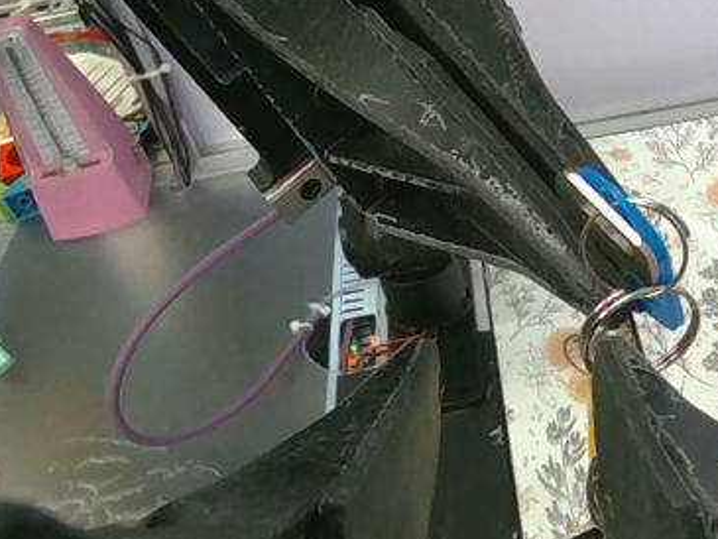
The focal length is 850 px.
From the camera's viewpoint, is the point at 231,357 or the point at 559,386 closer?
the point at 559,386

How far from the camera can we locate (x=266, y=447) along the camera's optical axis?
64.3cm

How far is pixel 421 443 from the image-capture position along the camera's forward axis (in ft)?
0.404

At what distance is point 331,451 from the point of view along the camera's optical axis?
94mm

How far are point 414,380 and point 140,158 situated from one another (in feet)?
2.783

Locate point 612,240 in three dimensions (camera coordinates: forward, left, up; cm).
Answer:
(15.7, -4.8, 0.5)

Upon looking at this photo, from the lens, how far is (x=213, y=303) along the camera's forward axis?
77.5 cm

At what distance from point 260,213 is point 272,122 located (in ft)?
2.126

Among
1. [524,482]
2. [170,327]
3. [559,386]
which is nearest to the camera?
[524,482]

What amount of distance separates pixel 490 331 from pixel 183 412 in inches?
9.58

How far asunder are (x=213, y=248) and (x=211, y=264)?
0.087 ft

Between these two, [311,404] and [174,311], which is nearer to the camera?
[311,404]

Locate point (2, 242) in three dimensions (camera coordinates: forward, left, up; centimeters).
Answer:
(92.6, 34.8, 2.7)

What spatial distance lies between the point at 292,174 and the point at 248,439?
1.524 feet

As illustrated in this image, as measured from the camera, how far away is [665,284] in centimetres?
15.7

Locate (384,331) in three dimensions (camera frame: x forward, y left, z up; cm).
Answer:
(69.5, -2.3, -5.0)

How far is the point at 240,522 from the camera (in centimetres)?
7.4

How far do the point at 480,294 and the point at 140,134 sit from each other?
18.93 inches

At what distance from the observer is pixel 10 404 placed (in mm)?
751

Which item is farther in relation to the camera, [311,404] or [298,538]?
[311,404]

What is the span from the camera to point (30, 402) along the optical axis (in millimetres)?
745

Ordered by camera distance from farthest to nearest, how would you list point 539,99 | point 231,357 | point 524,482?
point 231,357, point 524,482, point 539,99

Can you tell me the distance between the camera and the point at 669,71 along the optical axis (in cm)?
87.4
